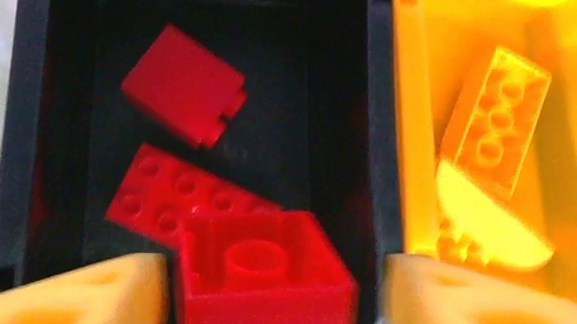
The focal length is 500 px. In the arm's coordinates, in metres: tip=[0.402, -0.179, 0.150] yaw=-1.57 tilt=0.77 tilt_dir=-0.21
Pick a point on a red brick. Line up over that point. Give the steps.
Red brick: pixel (265, 287)
Going straight down, the gripper lands at: (271, 246)
Error right in the picture: about -0.002 m
Error up in the picture: about -0.007 m
Picture right, in the arm's axes = (cos(yaw), sin(yaw)) = (cos(-1.57), sin(-1.57)) = (0.001, -1.000)
Picture up, in the arm's axes = (-sin(yaw), cos(yaw)) = (1.000, 0.001)
Move = error right * picture right + error up * picture up = -0.002 * (0.001, -1.000) + (-0.007) * (1.000, 0.001) = (-0.007, 0.002) m
New position = tip + move = (0.402, -0.179) + (-0.007, 0.002) = (0.395, -0.177) m
Distance to move = sqrt((-0.007)^2 + 0.002^2) = 0.007 m
Lined up before the move (within 0.02 m)? 0.007 < 0.02, so yes
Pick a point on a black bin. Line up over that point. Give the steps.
Black bin: pixel (13, 105)
Going straight down, the gripper lands at: (271, 246)
Error right in the picture: about -0.067 m
Error up in the picture: about 0.035 m
Picture right, in the arm's axes = (cos(yaw), sin(yaw)) = (cos(-1.57), sin(-1.57)) = (0.001, -1.000)
Picture up, in the arm's axes = (-sin(yaw), cos(yaw)) = (1.000, 0.001)
Move = error right * picture right + error up * picture up = -0.067 * (0.001, -1.000) + 0.035 * (1.000, 0.001) = (0.035, 0.067) m
New position = tip + move = (0.402, -0.179) + (0.035, 0.067) = (0.437, -0.112) m
Distance to move = sqrt(0.035^2 + 0.067^2) = 0.076 m
Lined up before the move (within 0.02 m)? 0.076 >= 0.02, so no
